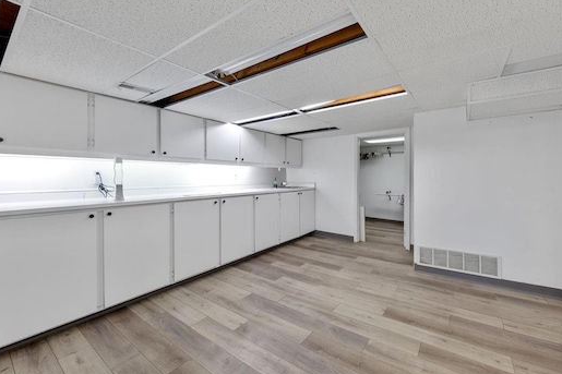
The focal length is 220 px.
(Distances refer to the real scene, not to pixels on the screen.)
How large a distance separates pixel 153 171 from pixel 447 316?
145 inches

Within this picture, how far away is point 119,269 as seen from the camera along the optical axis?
2229 millimetres

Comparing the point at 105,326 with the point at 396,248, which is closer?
the point at 105,326

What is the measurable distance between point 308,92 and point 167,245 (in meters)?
2.26

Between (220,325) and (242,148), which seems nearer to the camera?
(220,325)

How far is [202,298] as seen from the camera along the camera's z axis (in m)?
2.47

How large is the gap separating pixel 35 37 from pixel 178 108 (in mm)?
1440

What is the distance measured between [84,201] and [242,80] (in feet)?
6.36

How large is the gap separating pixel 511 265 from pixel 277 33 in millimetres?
3432

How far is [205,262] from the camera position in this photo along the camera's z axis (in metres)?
2.94

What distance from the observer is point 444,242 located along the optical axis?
2.92m

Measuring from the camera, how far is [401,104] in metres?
2.63

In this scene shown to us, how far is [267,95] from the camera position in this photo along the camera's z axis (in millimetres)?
2367

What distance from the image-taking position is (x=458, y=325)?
1946 millimetres

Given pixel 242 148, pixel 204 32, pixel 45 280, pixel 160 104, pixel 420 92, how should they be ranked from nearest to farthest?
pixel 204 32 < pixel 45 280 < pixel 420 92 < pixel 160 104 < pixel 242 148

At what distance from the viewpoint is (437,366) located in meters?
1.53

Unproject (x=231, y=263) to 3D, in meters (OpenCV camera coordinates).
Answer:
(-0.70, 1.09, 3.36)

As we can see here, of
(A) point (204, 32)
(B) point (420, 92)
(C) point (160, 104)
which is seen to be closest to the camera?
(A) point (204, 32)

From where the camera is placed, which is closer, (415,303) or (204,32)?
(204,32)

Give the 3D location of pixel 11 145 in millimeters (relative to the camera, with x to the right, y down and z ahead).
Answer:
(-2195, -352, 1879)

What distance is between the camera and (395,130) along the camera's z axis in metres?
3.94

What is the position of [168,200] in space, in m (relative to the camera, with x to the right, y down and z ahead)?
(-1.24, 0.13, 2.55)

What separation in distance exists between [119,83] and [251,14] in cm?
161
